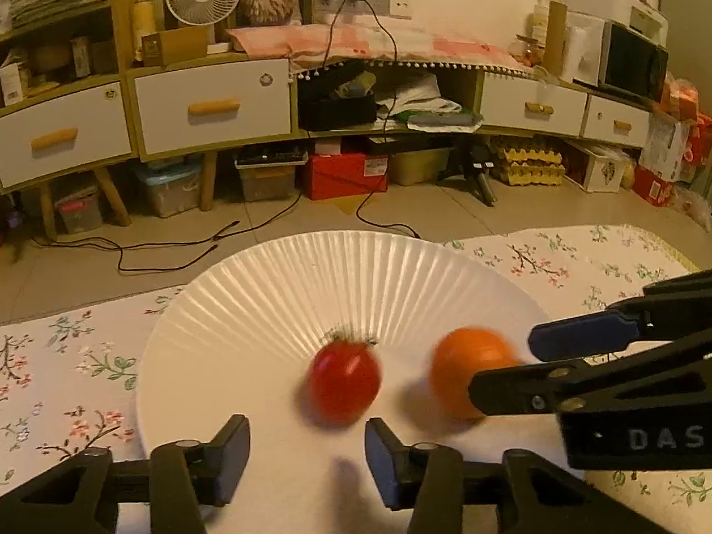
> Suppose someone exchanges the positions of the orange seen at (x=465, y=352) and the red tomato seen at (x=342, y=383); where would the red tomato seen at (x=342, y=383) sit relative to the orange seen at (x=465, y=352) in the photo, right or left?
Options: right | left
right
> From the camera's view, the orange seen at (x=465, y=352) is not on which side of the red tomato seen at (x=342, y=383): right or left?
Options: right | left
left
